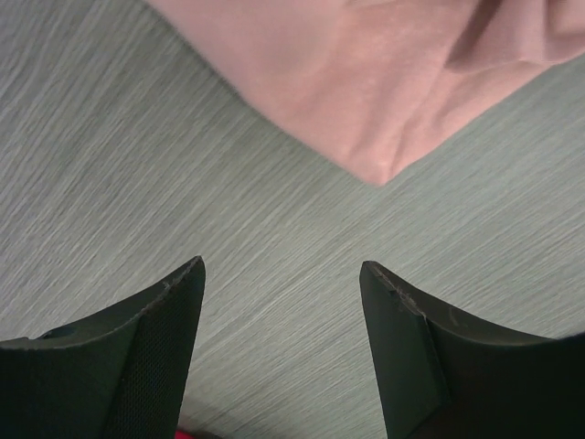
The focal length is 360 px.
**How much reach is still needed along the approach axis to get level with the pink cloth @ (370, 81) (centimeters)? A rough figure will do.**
9 cm.

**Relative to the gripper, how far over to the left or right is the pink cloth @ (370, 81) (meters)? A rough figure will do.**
0.04 m right.

